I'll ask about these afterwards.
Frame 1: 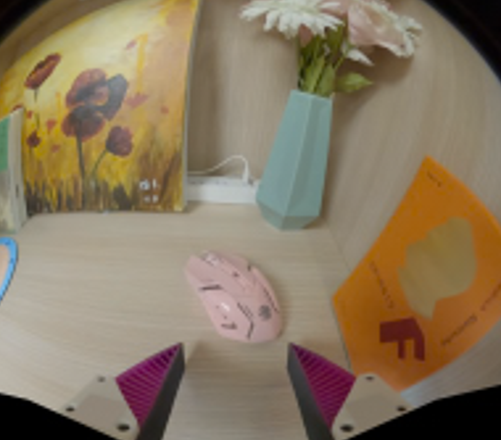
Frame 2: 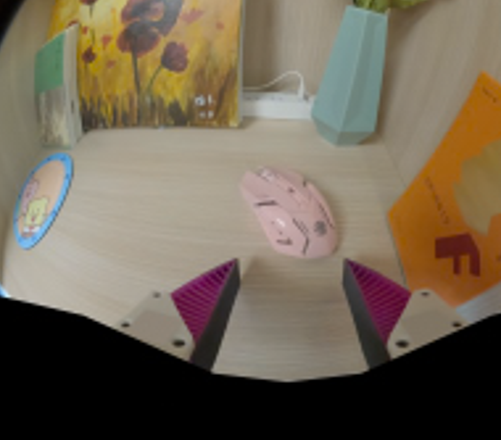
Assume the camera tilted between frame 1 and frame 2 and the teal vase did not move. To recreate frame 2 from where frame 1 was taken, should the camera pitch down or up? Down
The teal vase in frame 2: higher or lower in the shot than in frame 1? Higher
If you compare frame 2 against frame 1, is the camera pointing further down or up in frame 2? Down
